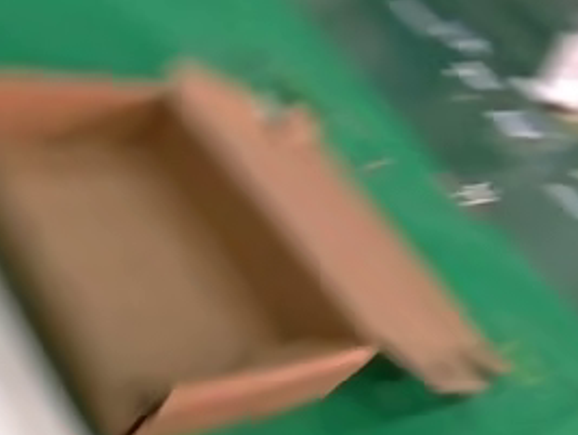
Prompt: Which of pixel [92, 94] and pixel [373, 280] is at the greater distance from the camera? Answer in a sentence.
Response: Pixel [373, 280] is further away.

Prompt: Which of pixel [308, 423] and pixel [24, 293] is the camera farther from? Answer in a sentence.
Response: Pixel [308, 423] is the more distant one.

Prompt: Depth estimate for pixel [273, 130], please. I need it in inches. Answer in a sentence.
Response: The camera is 29.7 inches from pixel [273, 130].

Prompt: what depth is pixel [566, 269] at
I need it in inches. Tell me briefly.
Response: 115.5 inches.

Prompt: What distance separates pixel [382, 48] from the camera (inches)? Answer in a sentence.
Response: I'd estimate 137.4 inches.

